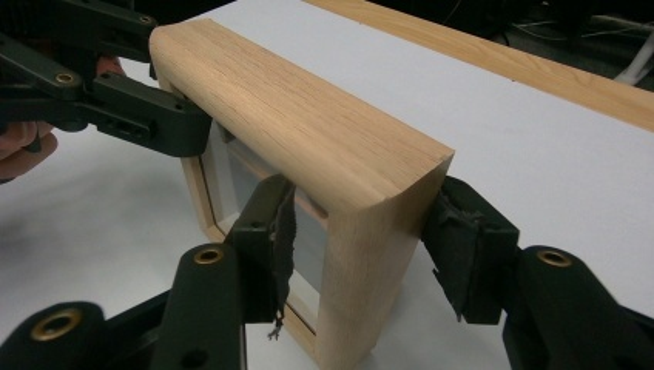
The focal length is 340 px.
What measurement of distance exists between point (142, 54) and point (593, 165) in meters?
0.30

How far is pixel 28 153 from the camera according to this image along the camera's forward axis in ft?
0.54

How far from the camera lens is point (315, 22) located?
1.416ft

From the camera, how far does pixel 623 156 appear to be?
0.799ft

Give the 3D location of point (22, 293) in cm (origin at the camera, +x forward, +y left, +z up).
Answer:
(20.4, 18.6, -6.7)

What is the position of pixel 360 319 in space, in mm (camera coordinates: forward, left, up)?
(97, -10, -39)

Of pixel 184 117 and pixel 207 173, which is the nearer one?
pixel 184 117

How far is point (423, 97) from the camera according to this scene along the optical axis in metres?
0.31

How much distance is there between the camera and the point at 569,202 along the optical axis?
0.722 feet

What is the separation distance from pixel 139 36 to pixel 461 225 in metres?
0.17

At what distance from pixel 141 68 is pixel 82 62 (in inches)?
9.88

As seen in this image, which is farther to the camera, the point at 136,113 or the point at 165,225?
the point at 165,225

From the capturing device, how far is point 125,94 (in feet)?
0.39

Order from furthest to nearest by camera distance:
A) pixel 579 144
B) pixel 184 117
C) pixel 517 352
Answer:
pixel 579 144
pixel 184 117
pixel 517 352

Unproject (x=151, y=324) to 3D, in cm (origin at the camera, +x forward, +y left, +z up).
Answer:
(6.5, 3.4, -2.7)

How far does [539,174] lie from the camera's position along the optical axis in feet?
0.78

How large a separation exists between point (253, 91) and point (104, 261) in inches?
7.53

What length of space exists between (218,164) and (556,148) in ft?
0.81

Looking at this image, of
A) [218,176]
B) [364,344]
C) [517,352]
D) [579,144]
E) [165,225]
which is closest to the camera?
[517,352]

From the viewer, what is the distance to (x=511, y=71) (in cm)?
36.1

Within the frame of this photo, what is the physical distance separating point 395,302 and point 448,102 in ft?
0.64

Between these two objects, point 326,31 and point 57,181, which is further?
point 326,31

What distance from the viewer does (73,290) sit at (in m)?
0.20
